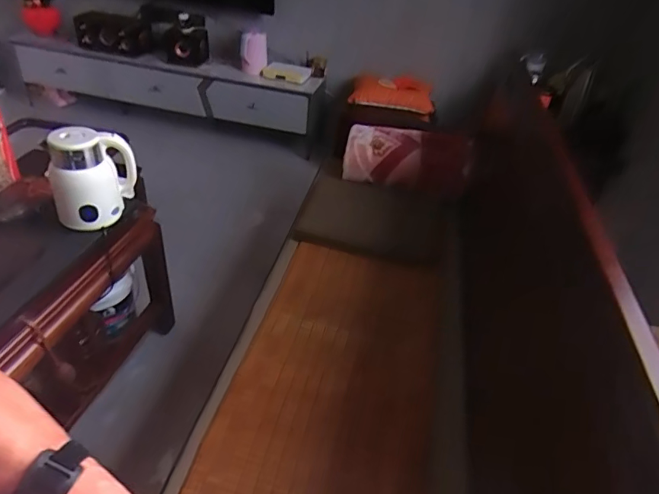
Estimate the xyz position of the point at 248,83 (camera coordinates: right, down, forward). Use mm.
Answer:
(-451, -911, 2661)

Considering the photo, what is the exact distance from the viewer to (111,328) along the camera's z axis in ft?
5.305

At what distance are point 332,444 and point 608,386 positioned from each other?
608 millimetres

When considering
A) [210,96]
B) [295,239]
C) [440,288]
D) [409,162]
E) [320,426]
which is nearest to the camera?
[320,426]

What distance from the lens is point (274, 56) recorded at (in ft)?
9.043

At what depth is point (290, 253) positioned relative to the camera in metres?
1.593

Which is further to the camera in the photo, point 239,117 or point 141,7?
point 239,117

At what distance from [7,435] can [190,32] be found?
2.445 meters

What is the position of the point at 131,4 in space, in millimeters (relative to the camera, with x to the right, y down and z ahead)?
(-1021, -1254, 2470)

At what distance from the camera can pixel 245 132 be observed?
9.377ft

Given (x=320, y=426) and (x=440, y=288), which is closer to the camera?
(x=320, y=426)

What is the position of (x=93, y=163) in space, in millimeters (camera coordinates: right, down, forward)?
(-567, -200, 1147)

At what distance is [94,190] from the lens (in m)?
1.163

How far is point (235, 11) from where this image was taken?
2564 millimetres

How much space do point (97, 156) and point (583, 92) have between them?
2266 millimetres

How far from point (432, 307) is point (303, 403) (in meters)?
0.696

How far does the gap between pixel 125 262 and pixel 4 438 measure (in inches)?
47.36

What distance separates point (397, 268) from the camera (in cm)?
165.1

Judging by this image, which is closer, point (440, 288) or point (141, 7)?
point (440, 288)

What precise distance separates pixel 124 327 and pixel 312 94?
1564mm

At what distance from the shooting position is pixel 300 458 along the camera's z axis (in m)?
1.034

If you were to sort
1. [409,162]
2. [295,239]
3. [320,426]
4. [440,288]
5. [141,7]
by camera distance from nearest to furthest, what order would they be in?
[320,426], [295,239], [440,288], [409,162], [141,7]

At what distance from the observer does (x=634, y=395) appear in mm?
959
